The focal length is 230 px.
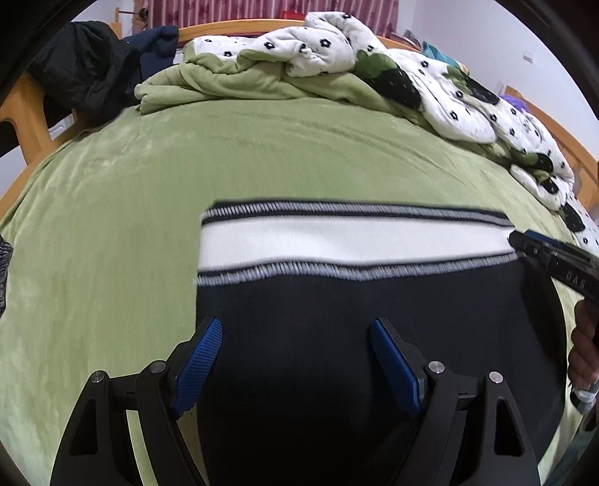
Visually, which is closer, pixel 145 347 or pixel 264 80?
pixel 145 347

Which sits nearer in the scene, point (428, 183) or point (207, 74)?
point (428, 183)

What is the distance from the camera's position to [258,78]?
40.8 centimetres

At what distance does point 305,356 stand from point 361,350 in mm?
28

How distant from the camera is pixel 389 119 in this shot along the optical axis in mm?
451

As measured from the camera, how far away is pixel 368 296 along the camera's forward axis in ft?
0.390

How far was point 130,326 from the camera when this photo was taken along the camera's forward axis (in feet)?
0.423

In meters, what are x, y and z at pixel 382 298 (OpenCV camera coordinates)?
(0.047, 0.021, 0.119)

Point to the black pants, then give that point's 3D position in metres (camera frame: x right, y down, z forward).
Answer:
[356,321], at (0.031, 0.032, 0.113)

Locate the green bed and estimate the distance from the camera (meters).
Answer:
[112, 232], 0.179 meters

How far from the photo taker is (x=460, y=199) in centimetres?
27.1

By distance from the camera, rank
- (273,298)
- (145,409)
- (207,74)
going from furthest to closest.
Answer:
(207,74) > (273,298) > (145,409)

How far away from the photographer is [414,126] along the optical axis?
460 mm

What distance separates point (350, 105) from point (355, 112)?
0.051m

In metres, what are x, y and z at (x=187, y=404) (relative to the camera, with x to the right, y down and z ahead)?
(-0.039, 0.053, 0.065)

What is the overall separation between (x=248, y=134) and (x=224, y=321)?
0.983 feet

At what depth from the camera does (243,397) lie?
0.305 feet

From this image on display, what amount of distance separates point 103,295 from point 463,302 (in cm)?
26.7

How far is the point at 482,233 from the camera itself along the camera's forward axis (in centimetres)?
13.9
